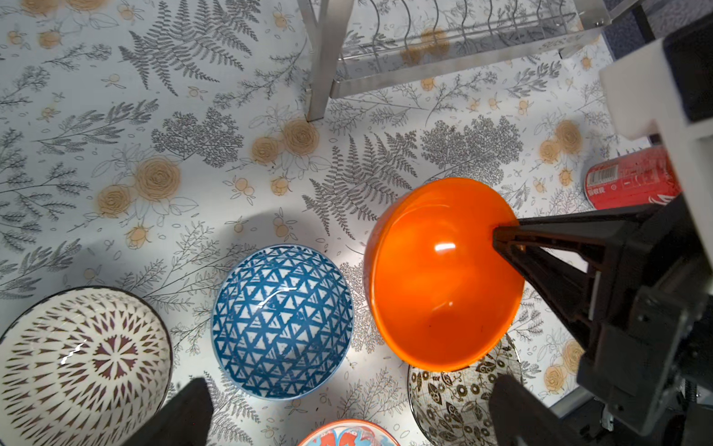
For this image, determine the depth of the spot at <616, 314>. Roughly is fine.
14 centimetres
closer to camera: the spot at <506, 287> or the spot at <555, 179>?
the spot at <506, 287>
So how much further back is the spot at <426, 30> than the spot at <506, 350>, then? Roughly is fine.
8 centimetres
Say which is nearer to the lens: the spot at <675, 104> or the spot at <405, 351>.
the spot at <675, 104>
If you stretched a string from the spot at <506, 350> straight to the spot at <616, 314>, how long would it be? Roughly is fine.
19 centimetres
Please estimate how far the spot at <426, 30> lies from the spot at <675, 104>. Roughly is fine.
35 centimetres
